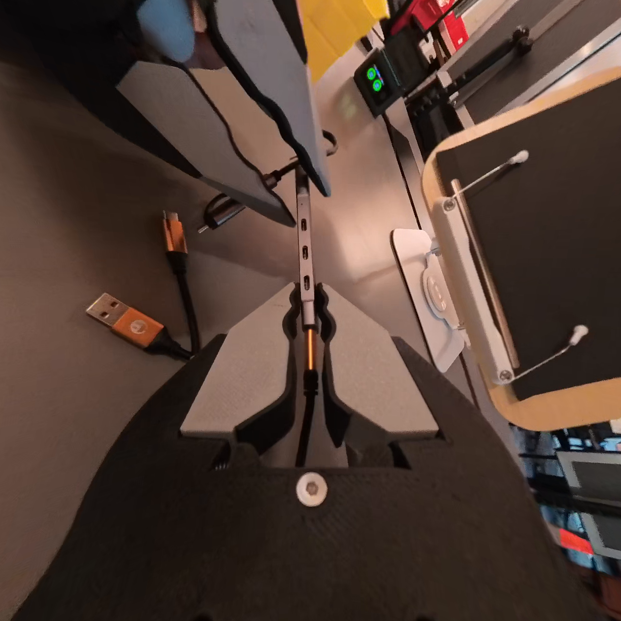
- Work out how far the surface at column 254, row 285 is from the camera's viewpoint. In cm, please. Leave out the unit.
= 19.1
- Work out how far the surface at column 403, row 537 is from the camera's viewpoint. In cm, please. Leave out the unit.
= 4.4
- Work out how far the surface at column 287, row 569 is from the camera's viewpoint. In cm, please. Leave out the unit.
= 4.1
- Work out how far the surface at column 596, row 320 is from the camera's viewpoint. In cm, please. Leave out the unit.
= 26.9
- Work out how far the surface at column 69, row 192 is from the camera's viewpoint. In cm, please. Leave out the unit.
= 12.7
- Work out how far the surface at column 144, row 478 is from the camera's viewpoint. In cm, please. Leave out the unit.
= 5.5
